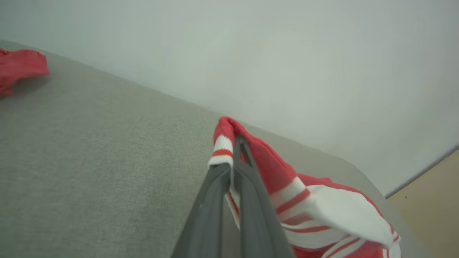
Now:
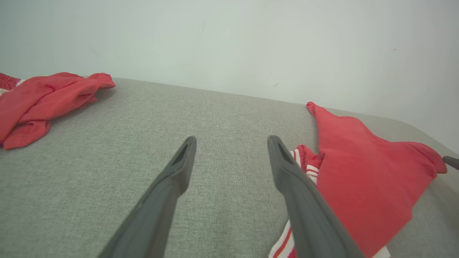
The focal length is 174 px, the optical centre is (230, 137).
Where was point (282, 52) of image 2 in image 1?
[263, 77]
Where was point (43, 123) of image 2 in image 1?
out of view
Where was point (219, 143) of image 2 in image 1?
[175, 188]
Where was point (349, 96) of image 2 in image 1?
[311, 133]
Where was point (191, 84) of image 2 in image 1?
[158, 82]
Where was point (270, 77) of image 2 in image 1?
[245, 98]
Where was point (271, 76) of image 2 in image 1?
[246, 97]
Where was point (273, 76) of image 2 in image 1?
[248, 97]
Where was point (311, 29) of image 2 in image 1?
[294, 63]
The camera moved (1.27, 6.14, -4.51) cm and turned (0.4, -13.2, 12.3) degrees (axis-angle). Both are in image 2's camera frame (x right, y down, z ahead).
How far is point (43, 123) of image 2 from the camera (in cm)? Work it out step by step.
Match in image 1: out of view, so can't triangulate
Estimated depth ≈ 21.6 cm
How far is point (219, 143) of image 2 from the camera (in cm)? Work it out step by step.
Match in image 1: (175, 188)
Lens distortion: small
Without the rotation = (175, 188) rotated by (-0.4, 13.2, -12.3) degrees = (228, 193)
Disparity in y = 193 - 143 = 50 px
Pixels from centre = 193 - 137 = 56 px
Depth = (focal length · move down - pixels from centre · move ahead) / disparity = (174 · 6.14 - 56 · (-4.51)) / 50 = (1068.36 - (-252.56)) / 50 = 1320.92 / 50 = 26.4 cm
